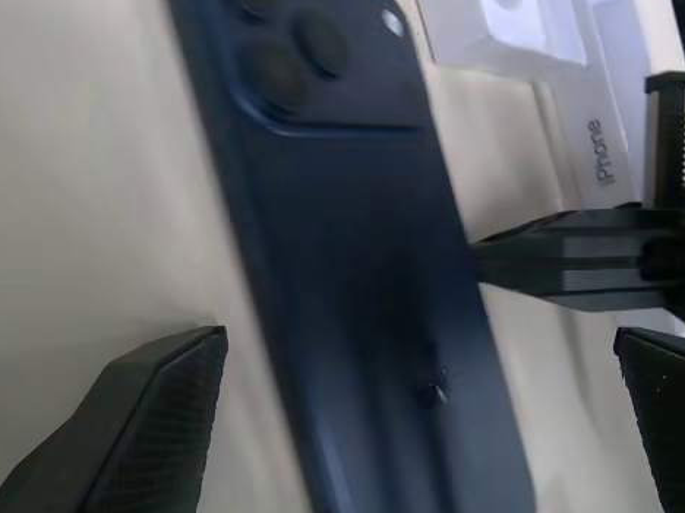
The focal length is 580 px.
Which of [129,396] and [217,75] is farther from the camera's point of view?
[217,75]

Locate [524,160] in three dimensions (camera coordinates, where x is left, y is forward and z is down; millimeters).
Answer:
(-73, 231, -38)

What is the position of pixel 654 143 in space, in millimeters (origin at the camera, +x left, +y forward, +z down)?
(-110, 200, -40)

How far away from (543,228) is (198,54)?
4.28 inches

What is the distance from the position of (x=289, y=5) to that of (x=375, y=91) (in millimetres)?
30

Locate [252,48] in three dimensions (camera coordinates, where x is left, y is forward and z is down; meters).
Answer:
(0.017, 0.117, -0.041)

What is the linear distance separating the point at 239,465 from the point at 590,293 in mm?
122

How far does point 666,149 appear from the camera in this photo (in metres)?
0.20

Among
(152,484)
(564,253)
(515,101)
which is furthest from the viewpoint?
(515,101)

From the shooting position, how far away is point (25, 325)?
0.279ft

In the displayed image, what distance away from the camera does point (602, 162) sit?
260 mm

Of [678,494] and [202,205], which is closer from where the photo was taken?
[678,494]

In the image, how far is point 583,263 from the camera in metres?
0.17

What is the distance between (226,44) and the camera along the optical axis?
112mm

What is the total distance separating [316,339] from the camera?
0.12 metres

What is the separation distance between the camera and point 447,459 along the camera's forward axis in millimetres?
138

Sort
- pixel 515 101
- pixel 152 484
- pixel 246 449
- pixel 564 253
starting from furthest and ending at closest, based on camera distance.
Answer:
pixel 515 101 → pixel 564 253 → pixel 246 449 → pixel 152 484

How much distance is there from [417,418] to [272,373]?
40 millimetres

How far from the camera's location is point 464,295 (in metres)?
0.16

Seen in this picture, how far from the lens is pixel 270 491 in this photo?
107 millimetres

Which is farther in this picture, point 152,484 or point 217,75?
point 217,75

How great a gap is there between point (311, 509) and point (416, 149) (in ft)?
0.31
